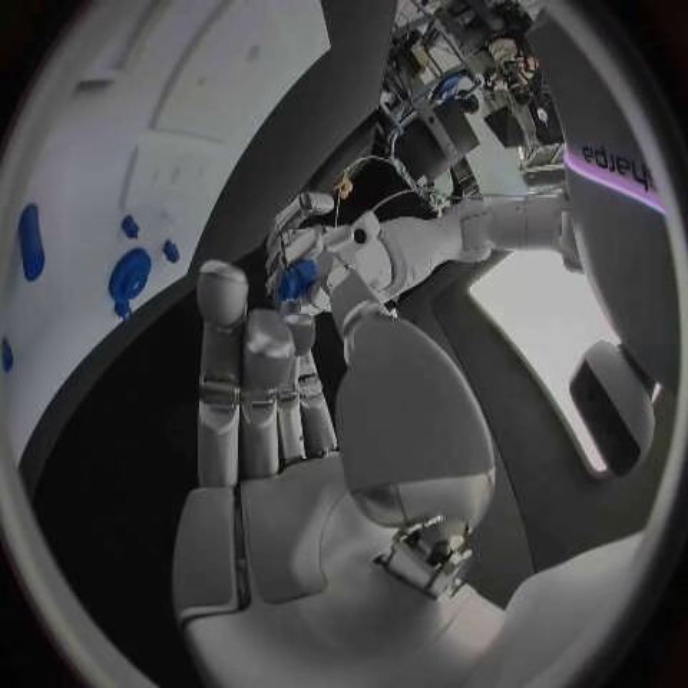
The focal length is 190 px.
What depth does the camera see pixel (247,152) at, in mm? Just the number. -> 212
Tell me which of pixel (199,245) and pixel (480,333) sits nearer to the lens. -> pixel (199,245)
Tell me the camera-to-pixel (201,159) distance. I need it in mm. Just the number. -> 142
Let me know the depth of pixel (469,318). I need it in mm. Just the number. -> 1795
